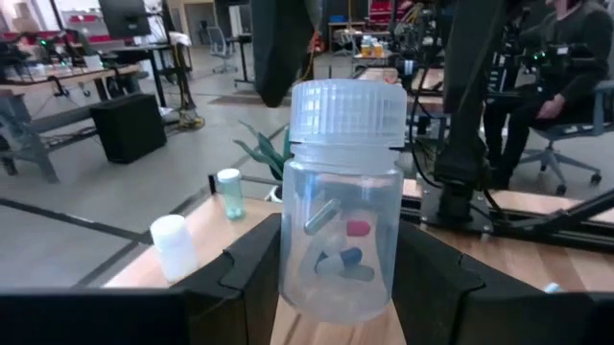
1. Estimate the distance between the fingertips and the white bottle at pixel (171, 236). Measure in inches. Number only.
9.1
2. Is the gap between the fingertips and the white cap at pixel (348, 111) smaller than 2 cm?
Nope
